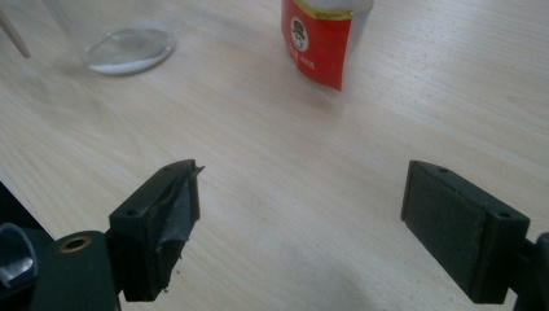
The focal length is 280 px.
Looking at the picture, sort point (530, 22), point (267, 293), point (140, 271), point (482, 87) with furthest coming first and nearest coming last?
point (530, 22) → point (482, 87) → point (267, 293) → point (140, 271)

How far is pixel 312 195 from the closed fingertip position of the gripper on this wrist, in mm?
52

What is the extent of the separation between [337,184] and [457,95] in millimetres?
121

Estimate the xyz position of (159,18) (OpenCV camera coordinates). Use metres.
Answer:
(-0.102, -0.122, 0.250)

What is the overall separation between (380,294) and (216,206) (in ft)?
0.305

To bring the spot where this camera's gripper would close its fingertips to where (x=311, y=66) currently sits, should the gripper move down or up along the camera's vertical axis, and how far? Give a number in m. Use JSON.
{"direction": "up", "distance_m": 0.068}

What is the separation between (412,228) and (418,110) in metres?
0.130

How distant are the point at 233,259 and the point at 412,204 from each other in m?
0.089

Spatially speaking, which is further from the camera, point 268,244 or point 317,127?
point 317,127

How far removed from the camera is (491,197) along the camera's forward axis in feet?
0.231

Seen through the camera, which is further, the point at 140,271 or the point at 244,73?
the point at 244,73

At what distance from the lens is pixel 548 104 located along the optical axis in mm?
197

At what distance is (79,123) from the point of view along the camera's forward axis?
201 mm

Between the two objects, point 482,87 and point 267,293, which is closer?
point 267,293

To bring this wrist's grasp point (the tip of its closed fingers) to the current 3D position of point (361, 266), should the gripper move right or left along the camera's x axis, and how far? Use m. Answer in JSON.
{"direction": "right", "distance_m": 0.034}

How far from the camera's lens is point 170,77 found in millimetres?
227

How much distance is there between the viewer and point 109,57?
0.757ft

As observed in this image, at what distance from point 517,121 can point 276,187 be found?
168 mm

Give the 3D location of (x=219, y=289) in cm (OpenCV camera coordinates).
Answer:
(-2.6, 6.3, 13.3)

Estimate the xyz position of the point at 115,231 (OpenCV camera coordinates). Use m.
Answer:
(-0.036, 0.017, 0.063)

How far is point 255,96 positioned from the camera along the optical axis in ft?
0.690

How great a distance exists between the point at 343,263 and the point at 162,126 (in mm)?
146

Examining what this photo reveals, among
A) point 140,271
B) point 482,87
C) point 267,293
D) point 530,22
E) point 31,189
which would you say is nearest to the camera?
point 140,271

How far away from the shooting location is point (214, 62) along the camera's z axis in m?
0.237

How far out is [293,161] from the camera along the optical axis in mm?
174

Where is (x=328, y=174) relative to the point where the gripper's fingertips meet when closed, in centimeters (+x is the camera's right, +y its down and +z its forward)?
(2.3, 0.5, 5.6)

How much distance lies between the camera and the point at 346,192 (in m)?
0.160
